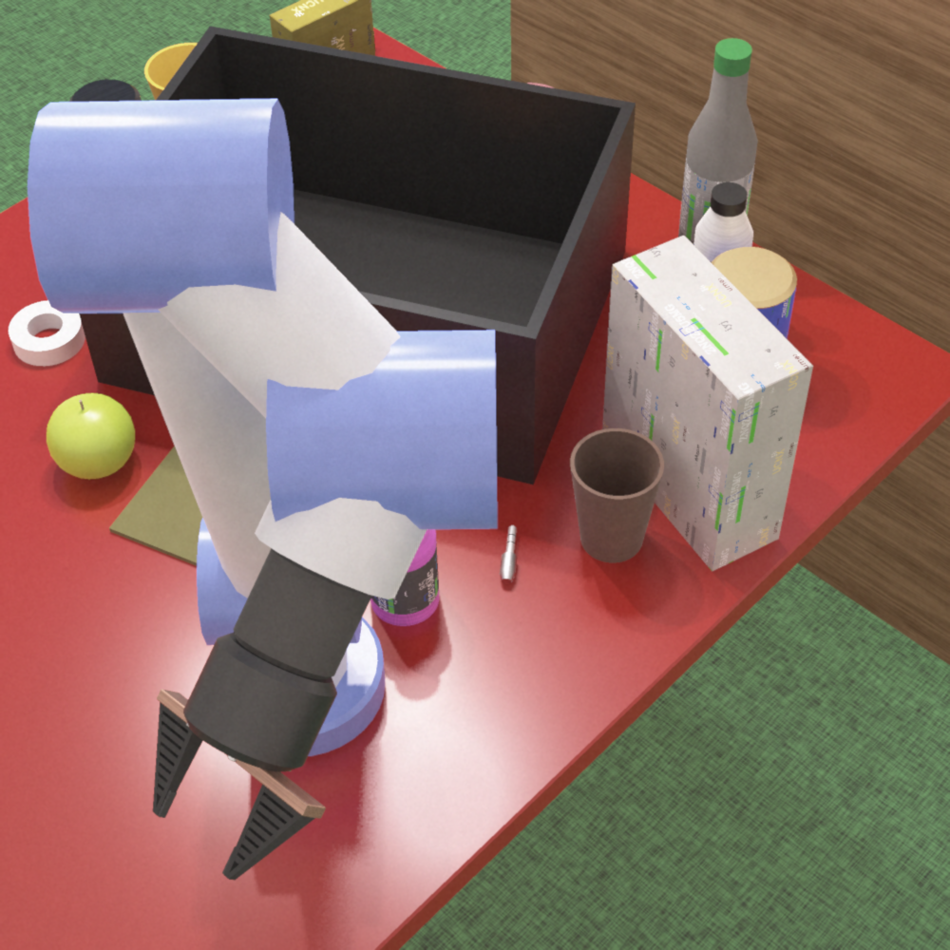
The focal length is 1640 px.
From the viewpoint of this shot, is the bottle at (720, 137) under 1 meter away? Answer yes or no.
No
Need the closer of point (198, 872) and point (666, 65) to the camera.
Point (198, 872)
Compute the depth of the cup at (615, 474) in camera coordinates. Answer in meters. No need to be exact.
Roughly 1.3 meters
